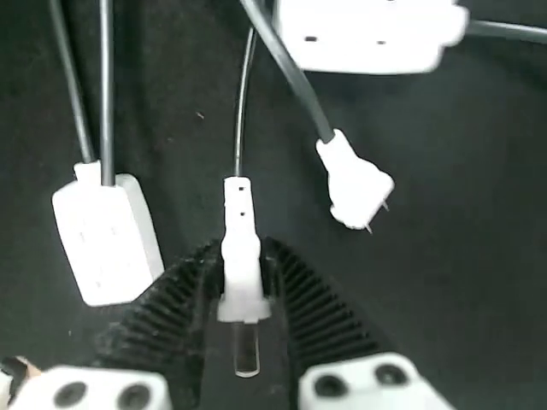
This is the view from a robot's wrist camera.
Question: The surface at x=444, y=181 is how far from the camera? Measure in meters. Tell me briefly.
Answer: Maybe 0.161 metres.

Question: Are the camera and the cropped socket at x=367, y=35 less than 0.26 metres apart? True or false?
Answer: True.

Question: Depth of the white plug at x=242, y=213 from the viewer? Measure in meters. Tell me briefly.
Answer: 0.127 metres from the camera.

